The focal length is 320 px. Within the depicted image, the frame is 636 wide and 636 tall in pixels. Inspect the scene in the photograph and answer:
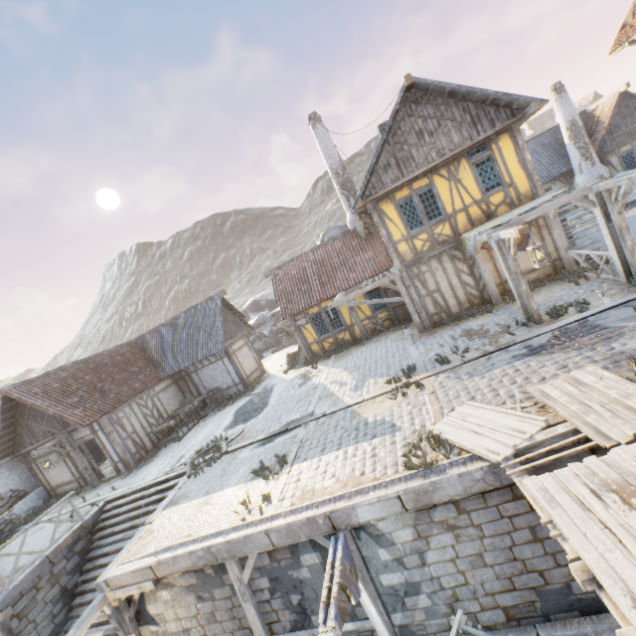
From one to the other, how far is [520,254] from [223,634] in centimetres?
1483

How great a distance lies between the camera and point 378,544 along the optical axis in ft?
20.3

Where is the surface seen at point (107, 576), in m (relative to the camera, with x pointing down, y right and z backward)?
(6.27, -5.09, -7.70)

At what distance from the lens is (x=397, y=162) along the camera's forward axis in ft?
40.0

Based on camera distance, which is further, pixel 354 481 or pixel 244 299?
pixel 244 299

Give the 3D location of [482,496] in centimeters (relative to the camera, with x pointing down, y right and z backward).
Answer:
(316, 292, -564)

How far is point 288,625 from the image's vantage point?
6.78 metres

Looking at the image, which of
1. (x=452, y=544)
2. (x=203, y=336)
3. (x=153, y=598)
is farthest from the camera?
(x=203, y=336)

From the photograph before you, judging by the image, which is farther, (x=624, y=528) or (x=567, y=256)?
(x=567, y=256)

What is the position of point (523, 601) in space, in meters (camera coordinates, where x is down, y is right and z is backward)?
(4.97, 3.59, -5.57)

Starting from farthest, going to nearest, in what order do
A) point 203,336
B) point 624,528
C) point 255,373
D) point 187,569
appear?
point 255,373 → point 203,336 → point 187,569 → point 624,528

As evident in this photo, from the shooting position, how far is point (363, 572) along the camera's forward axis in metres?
6.16

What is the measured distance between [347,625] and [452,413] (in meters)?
4.76

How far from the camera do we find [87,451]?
1548 cm

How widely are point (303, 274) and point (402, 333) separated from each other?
263 inches

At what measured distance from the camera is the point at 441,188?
12344 millimetres

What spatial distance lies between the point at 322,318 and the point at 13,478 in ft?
57.0

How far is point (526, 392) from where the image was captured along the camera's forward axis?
6.67m

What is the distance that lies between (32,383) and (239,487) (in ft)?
43.3

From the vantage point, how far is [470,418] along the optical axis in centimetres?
655

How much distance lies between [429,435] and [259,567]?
4.65 meters

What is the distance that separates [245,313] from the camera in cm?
4275
